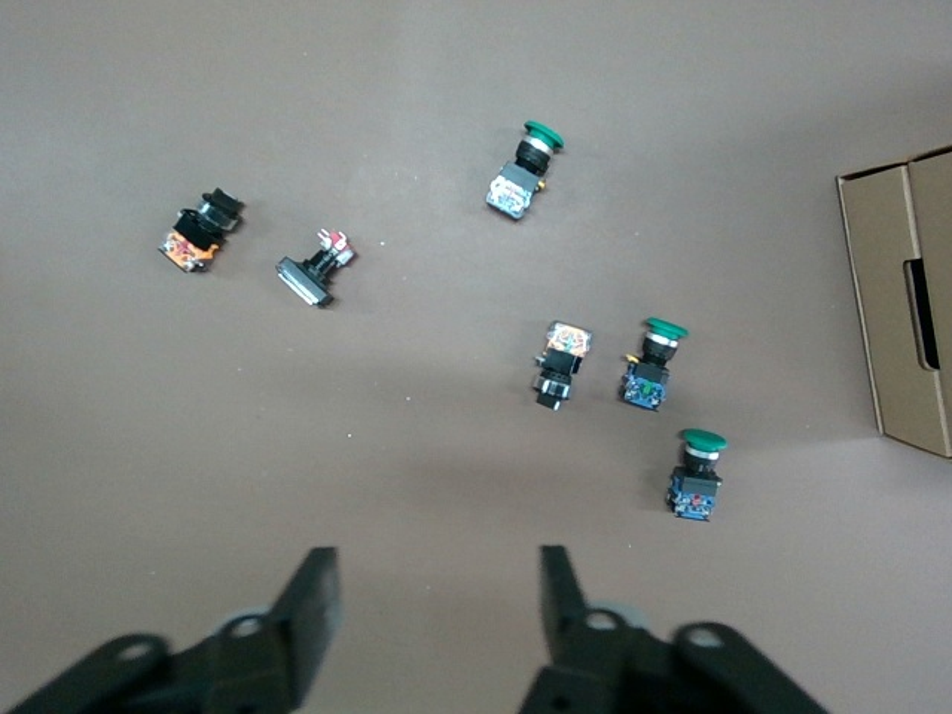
How far do I shift left or right to line up with the green-capped buttons at (696, 472)? No need to be exact. Tell me briefly. Answer: 210 millimeters to the right, approximately.
What advance is still needed to bring the fingertips level with the green-capped buttons at (696, 472)? No need to be exact. Answer in a sentence. Answer: The green-capped buttons at (696, 472) are 346 millimeters ahead.
